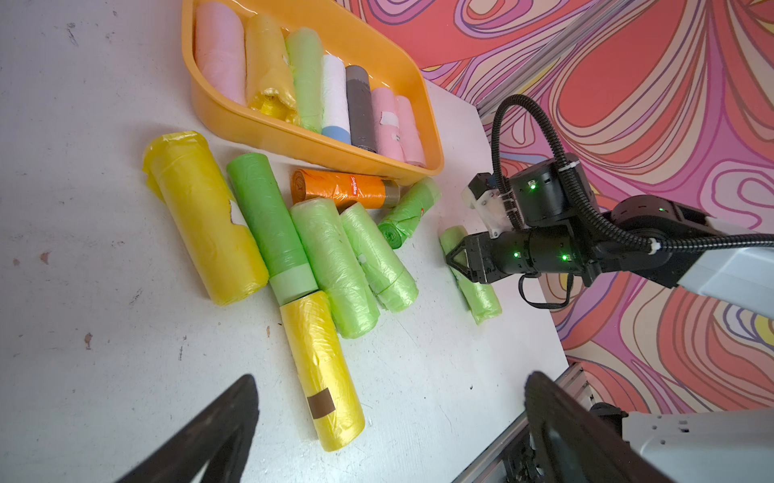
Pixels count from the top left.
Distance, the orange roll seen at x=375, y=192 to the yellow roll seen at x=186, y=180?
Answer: ~206 mm
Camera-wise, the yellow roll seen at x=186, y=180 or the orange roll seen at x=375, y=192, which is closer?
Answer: The yellow roll
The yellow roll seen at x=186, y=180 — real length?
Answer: ~142 mm
